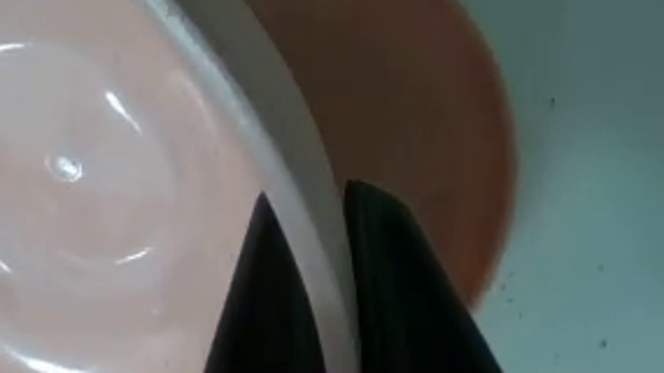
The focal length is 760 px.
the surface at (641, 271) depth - 0.196 meters
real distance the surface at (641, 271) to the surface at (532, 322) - 0.031 meters
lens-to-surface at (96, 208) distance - 0.155 meters
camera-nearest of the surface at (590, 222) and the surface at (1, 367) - The surface at (1, 367)
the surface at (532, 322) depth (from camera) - 0.191 meters
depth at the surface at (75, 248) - 0.159 meters
